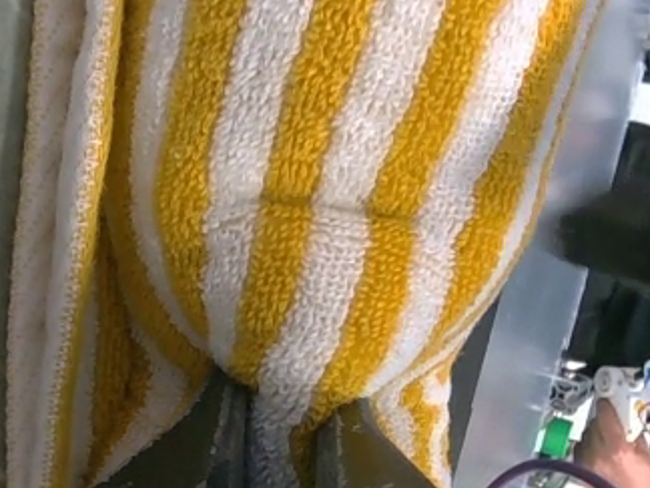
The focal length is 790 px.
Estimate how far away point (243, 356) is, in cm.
11.9
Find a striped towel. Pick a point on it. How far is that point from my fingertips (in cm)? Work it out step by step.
Where the fingertips would meet: at (294, 377), depth ≈ 14.9 cm
Striped towel: at (317, 7), depth ≈ 10.7 cm
Forward = object depth − fingertip depth = 10.7 − 14.9 = -4.2 cm
Right of the fingertips ≈ 0.5 cm
Down from the fingertips ≈ -5.6 cm
Distance = √(forward² + right² + down²) = √((-4.2)² + 0.5² + (-5.6)²) = 7.0 cm
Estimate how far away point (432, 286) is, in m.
0.125
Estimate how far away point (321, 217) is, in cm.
11.7
